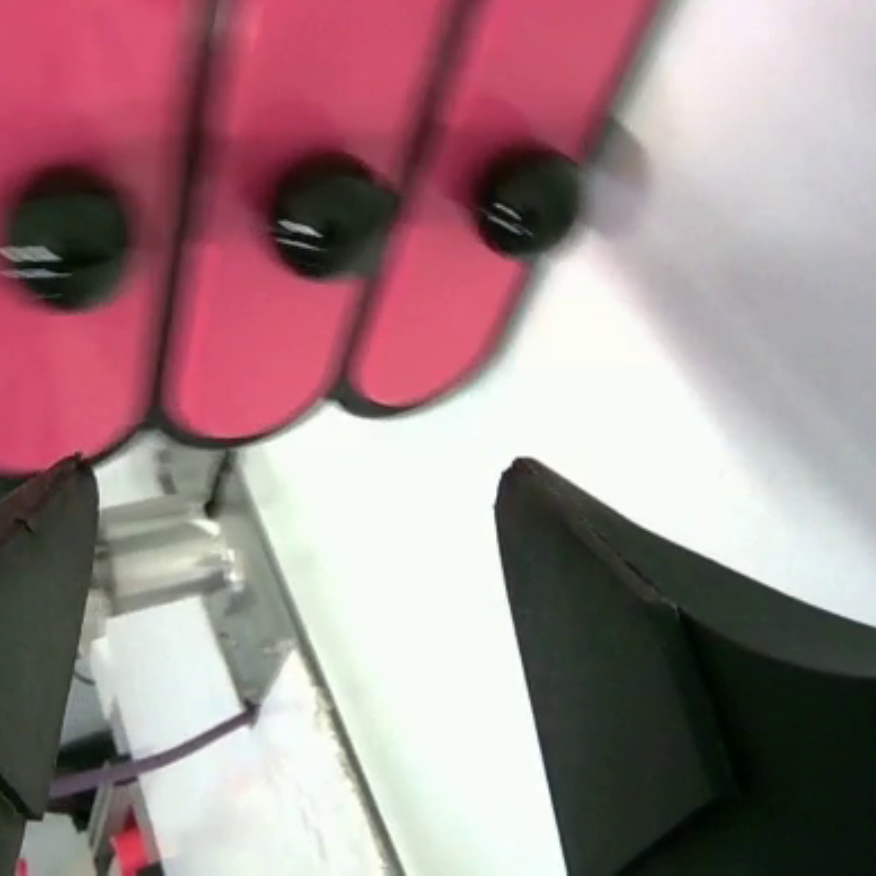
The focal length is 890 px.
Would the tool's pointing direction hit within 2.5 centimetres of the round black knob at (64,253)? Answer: no
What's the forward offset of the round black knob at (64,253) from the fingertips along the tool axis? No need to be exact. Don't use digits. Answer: five centimetres
